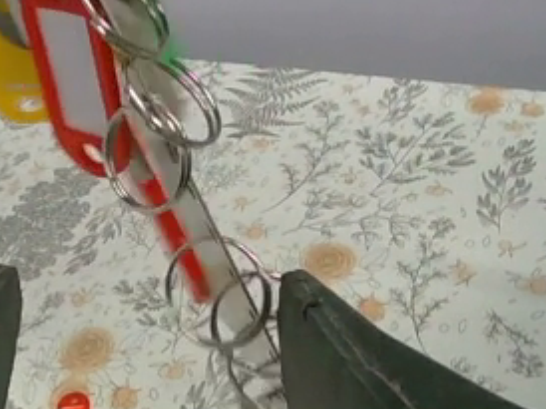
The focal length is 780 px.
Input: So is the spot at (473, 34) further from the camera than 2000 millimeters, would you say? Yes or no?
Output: No
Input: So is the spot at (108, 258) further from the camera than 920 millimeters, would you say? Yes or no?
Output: No
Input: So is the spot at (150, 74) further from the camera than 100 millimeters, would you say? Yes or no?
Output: Yes
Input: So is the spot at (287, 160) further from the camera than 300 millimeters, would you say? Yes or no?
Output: Yes
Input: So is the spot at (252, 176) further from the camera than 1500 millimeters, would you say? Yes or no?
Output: No
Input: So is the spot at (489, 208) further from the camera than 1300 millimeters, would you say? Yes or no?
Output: No
